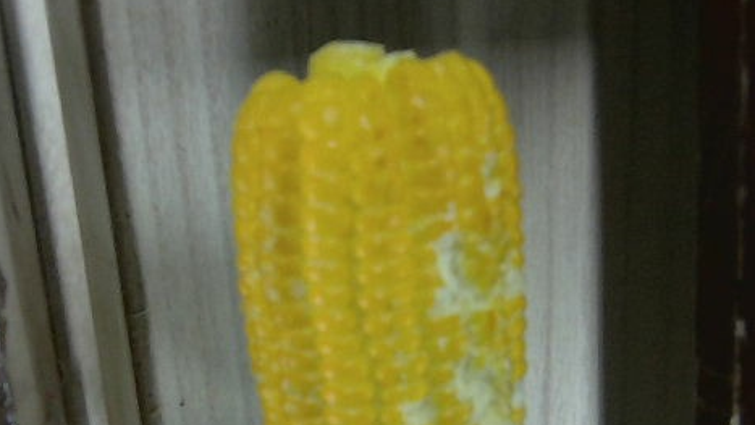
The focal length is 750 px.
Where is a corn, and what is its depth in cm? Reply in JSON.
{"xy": [379, 189], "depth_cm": 11.5}
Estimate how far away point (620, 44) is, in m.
0.215
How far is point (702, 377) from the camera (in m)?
0.154
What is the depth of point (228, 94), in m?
0.207
